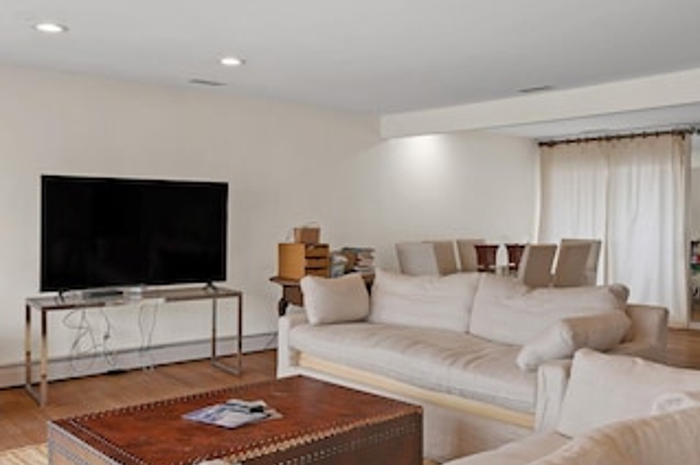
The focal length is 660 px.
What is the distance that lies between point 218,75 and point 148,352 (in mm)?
2268

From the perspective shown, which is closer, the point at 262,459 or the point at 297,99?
the point at 262,459

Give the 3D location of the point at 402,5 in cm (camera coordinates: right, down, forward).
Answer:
(26, -113, 324)

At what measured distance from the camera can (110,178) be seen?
4.83 m

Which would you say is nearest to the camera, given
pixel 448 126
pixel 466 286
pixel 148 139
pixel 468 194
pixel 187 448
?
pixel 187 448

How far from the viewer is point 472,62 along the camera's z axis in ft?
14.5

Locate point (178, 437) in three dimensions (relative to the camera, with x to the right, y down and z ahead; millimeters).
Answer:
(-621, 743, 2410)

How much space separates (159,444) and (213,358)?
10.7 ft

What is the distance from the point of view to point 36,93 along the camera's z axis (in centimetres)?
473

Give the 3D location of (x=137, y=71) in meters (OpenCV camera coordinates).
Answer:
(-1.55, -1.18, 4.78)

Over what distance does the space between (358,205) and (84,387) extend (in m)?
3.21

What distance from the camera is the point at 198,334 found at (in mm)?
5603

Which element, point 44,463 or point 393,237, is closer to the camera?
point 44,463

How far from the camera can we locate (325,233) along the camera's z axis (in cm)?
659

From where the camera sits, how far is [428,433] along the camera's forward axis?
11.4 ft

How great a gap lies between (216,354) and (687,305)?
5.31 m

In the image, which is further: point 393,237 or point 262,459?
point 393,237

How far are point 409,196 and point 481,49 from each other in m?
3.36

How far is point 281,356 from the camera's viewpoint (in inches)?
180

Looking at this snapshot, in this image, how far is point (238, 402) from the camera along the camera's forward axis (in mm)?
2766

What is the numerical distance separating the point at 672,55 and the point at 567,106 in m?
1.25

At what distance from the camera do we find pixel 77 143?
4.93 meters

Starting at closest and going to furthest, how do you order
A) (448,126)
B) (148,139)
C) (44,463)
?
(44,463), (148,139), (448,126)
